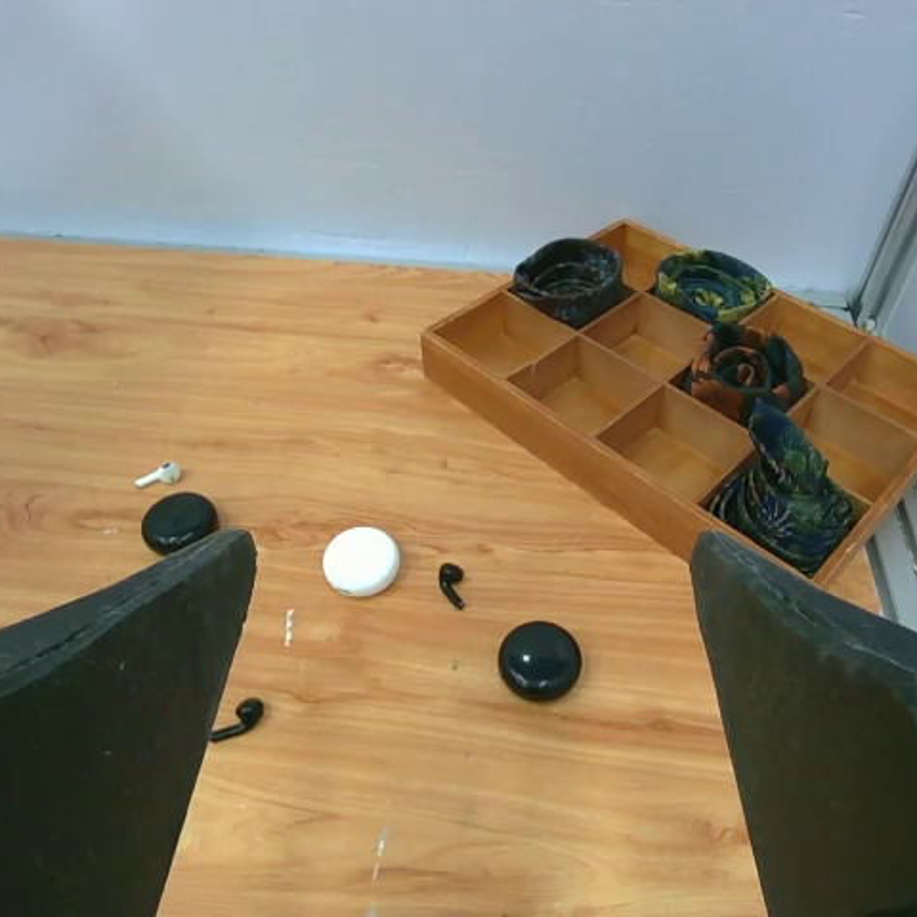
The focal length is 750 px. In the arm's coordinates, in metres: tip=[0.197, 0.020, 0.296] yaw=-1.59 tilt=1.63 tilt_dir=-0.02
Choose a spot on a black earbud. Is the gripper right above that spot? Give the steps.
Black earbud: pixel (251, 707)
Going straight down, the gripper lands at: (475, 909)
Error right in the image: about -0.129 m
Error up in the image: about 0.097 m
Image right, in the arm's axes = (cos(yaw), sin(yaw)) = (cos(-1.59), sin(-1.59)) = (-0.019, -1.000)
Image up, in the arm's axes = (-sin(yaw), cos(yaw)) = (1.000, -0.019)
Move = error right * image right + error up * image up = -0.129 * (-0.019, -1.000) + 0.097 * (1.000, -0.019) = (0.099, 0.127) m
Goal = tip + move = (0.197, 0.020) + (0.099, 0.127) = (0.296, 0.147) m
Length of the move = sqrt(0.099^2 + 0.127^2) = 0.161 m
Lined up (within 0.02 m)? 0.161 >= 0.02, so no
